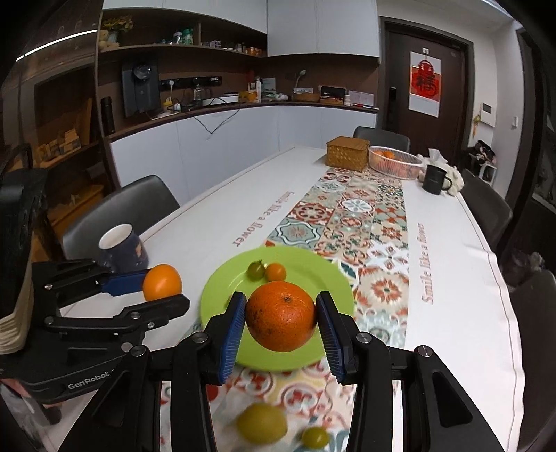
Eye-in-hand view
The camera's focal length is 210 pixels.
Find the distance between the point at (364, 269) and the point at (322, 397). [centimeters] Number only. 23.4
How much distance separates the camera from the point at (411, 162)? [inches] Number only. 31.7
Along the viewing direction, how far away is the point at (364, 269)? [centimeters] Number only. 36.2
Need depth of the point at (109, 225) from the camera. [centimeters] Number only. 42.1
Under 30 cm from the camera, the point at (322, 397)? yes
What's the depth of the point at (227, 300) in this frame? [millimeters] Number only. 302
